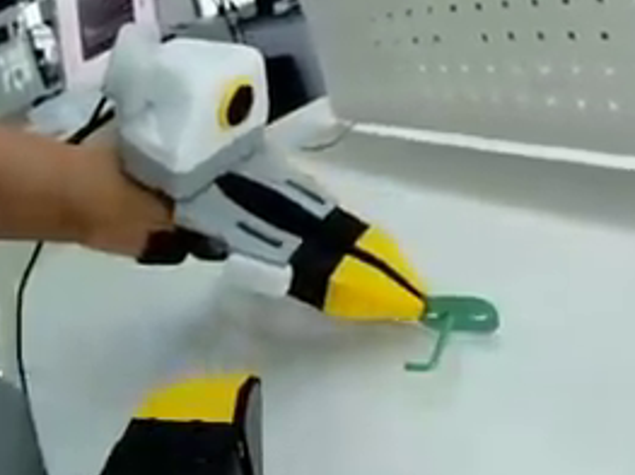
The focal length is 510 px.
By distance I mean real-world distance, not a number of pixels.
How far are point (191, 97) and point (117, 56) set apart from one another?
4.4 centimetres

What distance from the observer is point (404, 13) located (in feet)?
1.341

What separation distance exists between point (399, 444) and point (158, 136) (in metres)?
0.177

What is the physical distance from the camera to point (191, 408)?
0.102 meters

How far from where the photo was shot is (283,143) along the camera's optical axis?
61.5 cm

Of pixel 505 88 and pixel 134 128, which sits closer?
pixel 134 128

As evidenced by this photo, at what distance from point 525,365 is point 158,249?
0.667ft

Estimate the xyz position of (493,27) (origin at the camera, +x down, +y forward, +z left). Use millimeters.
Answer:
(-157, 341, -127)

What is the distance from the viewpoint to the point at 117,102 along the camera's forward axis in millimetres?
234

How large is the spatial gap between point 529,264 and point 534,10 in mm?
179

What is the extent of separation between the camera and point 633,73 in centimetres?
27.1

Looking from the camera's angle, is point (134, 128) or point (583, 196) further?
point (583, 196)

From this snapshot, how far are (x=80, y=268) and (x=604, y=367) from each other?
493 mm

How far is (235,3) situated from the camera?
18.038 feet

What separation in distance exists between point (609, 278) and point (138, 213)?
0.842 feet

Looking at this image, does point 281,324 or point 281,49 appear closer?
point 281,324

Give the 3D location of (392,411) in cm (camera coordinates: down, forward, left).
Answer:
(8.3, 23.2, -3.1)

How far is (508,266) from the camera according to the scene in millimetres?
285

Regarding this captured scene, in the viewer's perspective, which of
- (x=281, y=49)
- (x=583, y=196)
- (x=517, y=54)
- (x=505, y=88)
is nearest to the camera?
(x=583, y=196)

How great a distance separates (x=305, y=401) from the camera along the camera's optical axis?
25.8cm

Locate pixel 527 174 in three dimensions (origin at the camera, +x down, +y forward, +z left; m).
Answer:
(-0.046, 0.360, -0.158)

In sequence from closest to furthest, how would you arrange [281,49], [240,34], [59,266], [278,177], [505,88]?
[278,177] → [505,88] → [59,266] → [281,49] → [240,34]

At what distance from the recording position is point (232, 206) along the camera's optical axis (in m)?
0.259
